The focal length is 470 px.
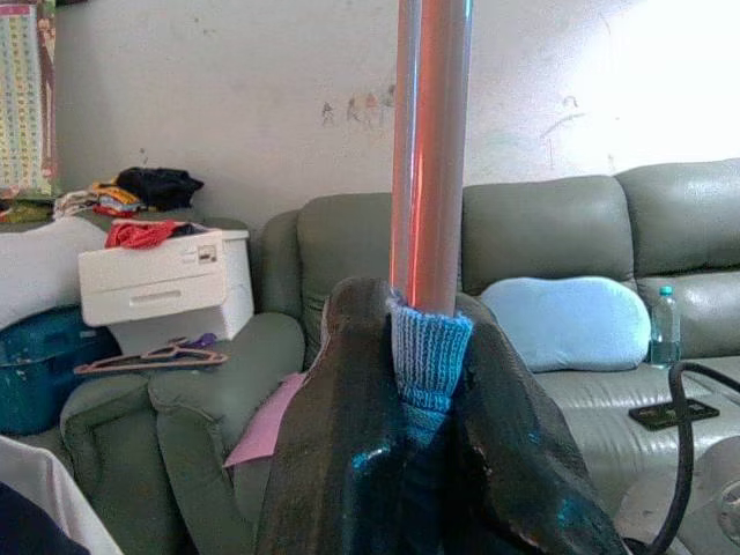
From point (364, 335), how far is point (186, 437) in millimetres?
1089

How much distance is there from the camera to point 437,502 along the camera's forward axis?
67 mm

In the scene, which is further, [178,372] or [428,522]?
[178,372]

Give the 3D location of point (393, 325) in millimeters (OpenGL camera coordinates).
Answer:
(4, -7, -70)

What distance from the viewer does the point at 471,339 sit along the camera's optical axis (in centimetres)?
7.1

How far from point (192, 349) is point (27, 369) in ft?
1.166

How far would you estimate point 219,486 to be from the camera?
1.028 m

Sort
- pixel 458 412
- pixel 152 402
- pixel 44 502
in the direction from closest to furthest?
pixel 458 412 → pixel 44 502 → pixel 152 402

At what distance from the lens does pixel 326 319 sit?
0.269 ft

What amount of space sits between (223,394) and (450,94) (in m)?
1.048

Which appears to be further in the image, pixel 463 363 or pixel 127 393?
pixel 127 393

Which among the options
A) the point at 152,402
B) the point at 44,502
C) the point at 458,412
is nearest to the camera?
the point at 458,412

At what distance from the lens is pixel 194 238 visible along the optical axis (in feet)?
3.849

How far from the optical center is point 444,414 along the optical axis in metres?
0.066

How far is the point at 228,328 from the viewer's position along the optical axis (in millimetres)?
1241

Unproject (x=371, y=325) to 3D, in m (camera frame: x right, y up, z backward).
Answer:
(0.000, -0.008, -0.074)

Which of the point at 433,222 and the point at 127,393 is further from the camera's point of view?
the point at 127,393

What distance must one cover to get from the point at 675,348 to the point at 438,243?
4.536ft

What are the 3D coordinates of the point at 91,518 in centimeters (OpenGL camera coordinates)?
(-42.9, -37.2, -70.9)

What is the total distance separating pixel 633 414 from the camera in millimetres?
995

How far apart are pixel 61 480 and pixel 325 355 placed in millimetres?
816

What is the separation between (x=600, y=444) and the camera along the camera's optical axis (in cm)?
94.6

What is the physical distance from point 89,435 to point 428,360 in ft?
3.980
